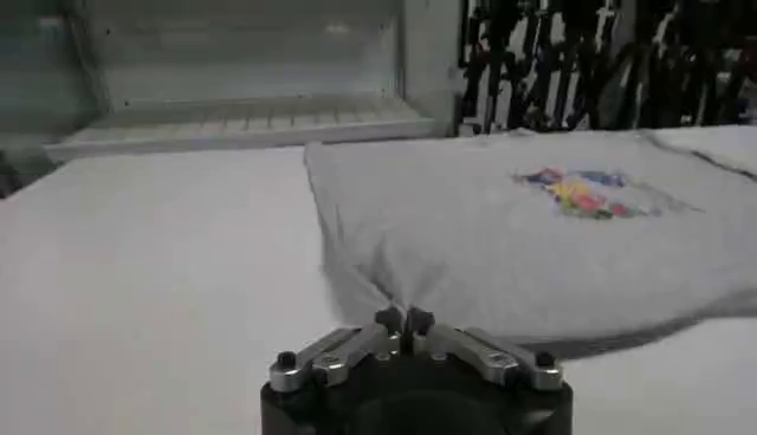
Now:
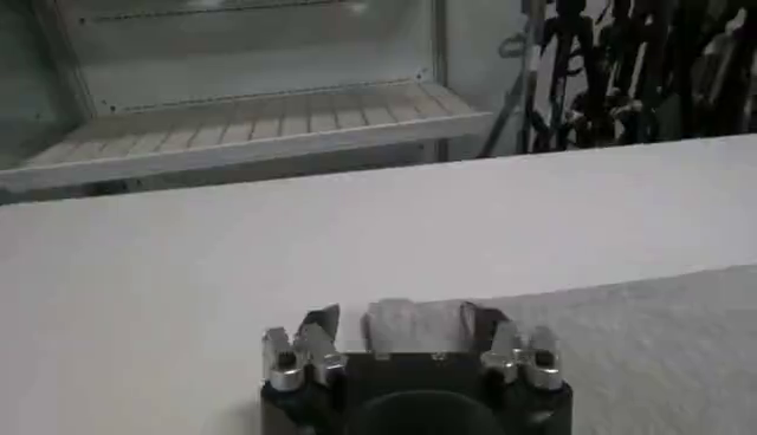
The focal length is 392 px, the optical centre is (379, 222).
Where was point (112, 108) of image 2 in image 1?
[126, 103]
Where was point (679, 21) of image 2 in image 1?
[583, 59]
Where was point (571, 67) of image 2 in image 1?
[499, 89]
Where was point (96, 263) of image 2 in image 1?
[168, 182]
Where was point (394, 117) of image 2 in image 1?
[361, 119]
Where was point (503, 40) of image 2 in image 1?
[451, 64]
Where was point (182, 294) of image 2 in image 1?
[225, 194]
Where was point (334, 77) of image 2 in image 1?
[314, 87]
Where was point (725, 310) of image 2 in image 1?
[505, 201]
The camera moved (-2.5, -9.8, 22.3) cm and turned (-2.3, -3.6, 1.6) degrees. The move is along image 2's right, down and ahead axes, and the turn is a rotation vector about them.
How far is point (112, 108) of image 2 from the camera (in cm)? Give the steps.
Match in image 1: (126, 103)
Lens distortion: small
Corrected for the turn = (126, 103) rotated by (2.3, 3.6, -1.6) degrees = (153, 97)
Disparity in x = 153 − 112 = 41 px
Pixels from centre = 153 − 379 = -226 px
Depth = (focal length × move right − pixels from centre × move ahead) / disparity = (392 × (-2.5) − (-226) × 22.3) / 41 = (-980 − (-5039.8)) / 41 = 4059.8 / 41 = 99.0 cm
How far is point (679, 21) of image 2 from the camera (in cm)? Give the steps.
Match in image 1: (583, 59)
Lens distortion: small
Corrected for the turn = (583, 59) rotated by (2.3, 3.6, -1.6) degrees = (614, 28)
Disparity in x = 614 − 679 = -65 px
Pixels from centre = 614 − 379 = 235 px
Depth = (focal length × move right − pixels from centre × move ahead) / disparity = (392 × (-2.5) − 235 × 22.3) / (-65) = (-980 − 5240.5) / (-65) = -6220.5 / (-65) = 95.7 cm
